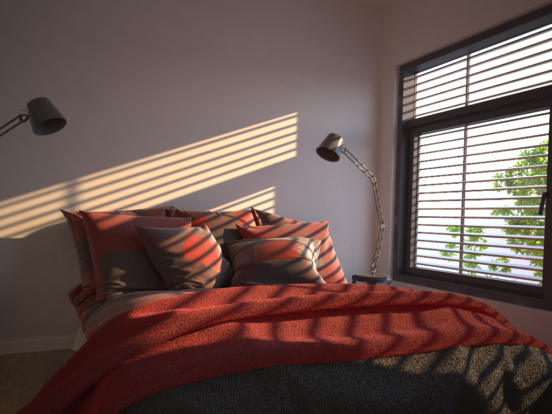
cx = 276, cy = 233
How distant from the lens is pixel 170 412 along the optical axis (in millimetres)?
1391

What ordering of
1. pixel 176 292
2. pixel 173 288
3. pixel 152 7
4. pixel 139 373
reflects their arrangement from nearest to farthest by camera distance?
pixel 139 373 → pixel 176 292 → pixel 173 288 → pixel 152 7

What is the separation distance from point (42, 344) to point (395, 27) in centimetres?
388

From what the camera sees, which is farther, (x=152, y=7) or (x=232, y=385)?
(x=152, y=7)

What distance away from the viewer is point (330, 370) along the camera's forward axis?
1.66m

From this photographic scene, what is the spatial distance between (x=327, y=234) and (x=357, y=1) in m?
2.24

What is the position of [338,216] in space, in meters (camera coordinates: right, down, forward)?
(0.56, -0.15, 4.31)

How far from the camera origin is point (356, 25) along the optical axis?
431cm

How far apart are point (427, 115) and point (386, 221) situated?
3.26ft

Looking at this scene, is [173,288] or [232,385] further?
[173,288]

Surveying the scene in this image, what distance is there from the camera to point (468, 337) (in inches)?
77.7

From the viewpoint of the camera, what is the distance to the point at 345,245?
436 centimetres

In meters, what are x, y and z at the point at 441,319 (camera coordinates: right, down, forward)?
(0.73, 0.38, 2.10)

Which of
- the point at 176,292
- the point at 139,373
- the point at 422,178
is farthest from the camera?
the point at 422,178

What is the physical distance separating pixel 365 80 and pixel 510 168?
1602 mm

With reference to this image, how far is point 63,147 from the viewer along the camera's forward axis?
130 inches

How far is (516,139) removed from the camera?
3.37 meters

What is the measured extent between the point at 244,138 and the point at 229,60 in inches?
24.4

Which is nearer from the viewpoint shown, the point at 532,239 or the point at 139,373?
the point at 139,373

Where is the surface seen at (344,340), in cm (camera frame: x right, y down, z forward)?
(25, 40, 176)

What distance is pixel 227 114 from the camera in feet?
12.5

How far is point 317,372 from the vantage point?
1633 millimetres

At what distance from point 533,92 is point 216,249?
2.35m
